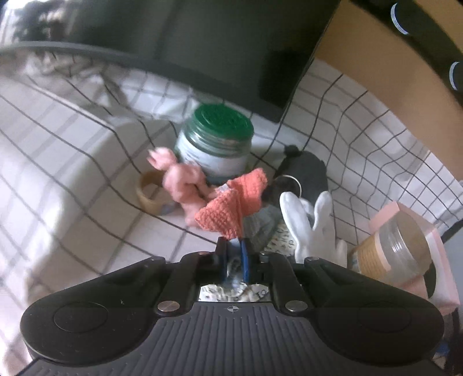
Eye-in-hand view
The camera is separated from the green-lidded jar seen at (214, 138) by 8 inches.
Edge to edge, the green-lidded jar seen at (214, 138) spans 3 inches.
